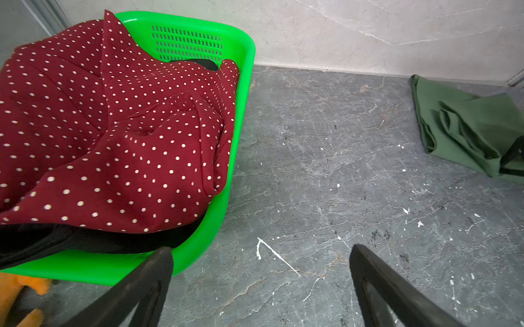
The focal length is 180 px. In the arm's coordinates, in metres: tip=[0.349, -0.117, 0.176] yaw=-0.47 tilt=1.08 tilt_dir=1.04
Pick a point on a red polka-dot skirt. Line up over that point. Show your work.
Red polka-dot skirt: at (117, 124)
Going straight down, the gripper lands at: (248, 279)
Gap right in the image ≈ -0.172 m
Gap up in the image ≈ 0.149 m
Image right, in the arm's axes = (cos(yaw), sin(yaw)) = (cos(-0.47), sin(-0.47)) = (0.892, -0.453)
Image up, in the arm's axes = (-sin(yaw), cos(yaw)) = (0.453, 0.892)
Move = gap right × image right + gap up × image up = -0.172 × (0.892, -0.453) + 0.149 × (0.453, 0.892) = (-0.086, 0.211) m
Goal = tip + move = (0.349, -0.117) + (-0.086, 0.211) = (0.263, 0.094) m
Length of the move = √((-0.086)² + 0.211²) = 0.228 m
Lined up before the move (within 0.02 m)? 0.228 ≥ 0.02, so no
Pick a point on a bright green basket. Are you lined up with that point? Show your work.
Bright green basket: at (173, 38)
Going straight down, the gripper lands at: (248, 279)
Gap right in the image ≈ -0.162 m
Gap up in the image ≈ 0.366 m
Image right, in the arm's axes = (cos(yaw), sin(yaw)) = (cos(-0.47), sin(-0.47)) = (0.892, -0.453)
Image up, in the arm's axes = (-sin(yaw), cos(yaw)) = (0.453, 0.892)
Move = gap right × image right + gap up × image up = -0.162 × (0.892, -0.453) + 0.366 × (0.453, 0.892) = (0.021, 0.400) m
Goal = tip + move = (0.349, -0.117) + (0.021, 0.400) = (0.370, 0.283) m
Length of the move = √(0.021² + 0.400²) = 0.401 m
Lined up (within 0.02 m)? 0.401 ≥ 0.02, so no
